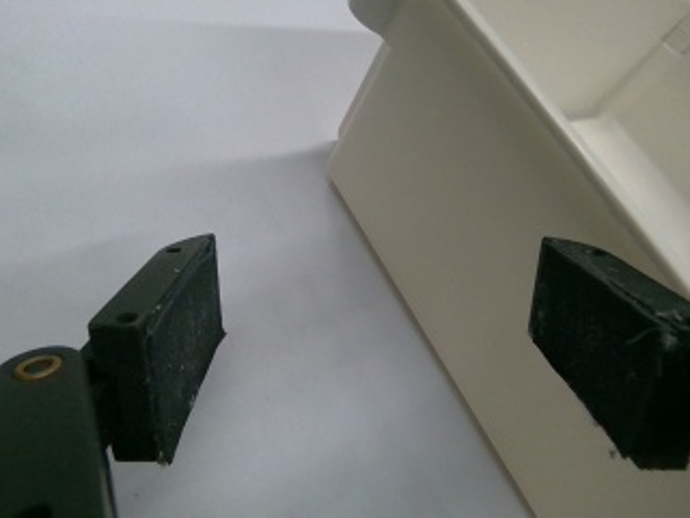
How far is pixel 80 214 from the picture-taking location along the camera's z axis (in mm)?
134

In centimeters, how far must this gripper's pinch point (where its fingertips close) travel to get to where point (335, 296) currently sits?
4.6

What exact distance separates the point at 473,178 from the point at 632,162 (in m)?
0.25

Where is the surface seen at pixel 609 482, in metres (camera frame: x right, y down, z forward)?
(0.062, 0.053, 0.112)

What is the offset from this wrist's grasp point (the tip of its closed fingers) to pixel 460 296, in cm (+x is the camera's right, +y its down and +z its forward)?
(3.0, 0.4, 3.5)

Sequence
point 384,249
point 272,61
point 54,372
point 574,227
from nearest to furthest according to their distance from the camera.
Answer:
point 54,372 < point 574,227 < point 384,249 < point 272,61

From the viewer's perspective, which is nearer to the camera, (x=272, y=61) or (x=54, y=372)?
(x=54, y=372)

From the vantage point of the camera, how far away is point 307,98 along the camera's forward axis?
0.20m

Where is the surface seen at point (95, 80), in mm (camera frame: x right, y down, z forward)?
(-87, -62, 159)

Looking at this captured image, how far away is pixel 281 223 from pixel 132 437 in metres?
0.10

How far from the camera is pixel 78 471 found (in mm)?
48

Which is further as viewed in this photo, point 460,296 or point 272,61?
point 272,61

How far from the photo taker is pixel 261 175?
0.17 m

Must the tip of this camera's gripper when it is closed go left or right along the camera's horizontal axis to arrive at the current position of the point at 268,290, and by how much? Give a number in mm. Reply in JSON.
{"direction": "left", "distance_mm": 30}

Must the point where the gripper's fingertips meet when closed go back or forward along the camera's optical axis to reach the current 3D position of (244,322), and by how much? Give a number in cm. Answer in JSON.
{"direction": "forward", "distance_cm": 2.6}

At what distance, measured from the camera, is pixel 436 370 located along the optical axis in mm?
162

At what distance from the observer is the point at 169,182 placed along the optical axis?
0.15 metres

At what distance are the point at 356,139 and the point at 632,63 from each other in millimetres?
244

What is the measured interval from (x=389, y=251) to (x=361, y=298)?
0.02 metres

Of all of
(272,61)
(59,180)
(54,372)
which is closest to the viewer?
(54,372)

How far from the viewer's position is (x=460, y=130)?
5.12 inches

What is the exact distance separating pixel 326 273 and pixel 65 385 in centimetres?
10.7

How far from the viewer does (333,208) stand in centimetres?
17.8

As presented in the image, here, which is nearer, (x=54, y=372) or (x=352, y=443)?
(x=54, y=372)

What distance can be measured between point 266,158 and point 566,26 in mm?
161

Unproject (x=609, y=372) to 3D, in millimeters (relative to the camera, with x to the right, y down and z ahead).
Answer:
(43, 19, 77)

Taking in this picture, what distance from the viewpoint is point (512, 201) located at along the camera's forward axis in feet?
0.41
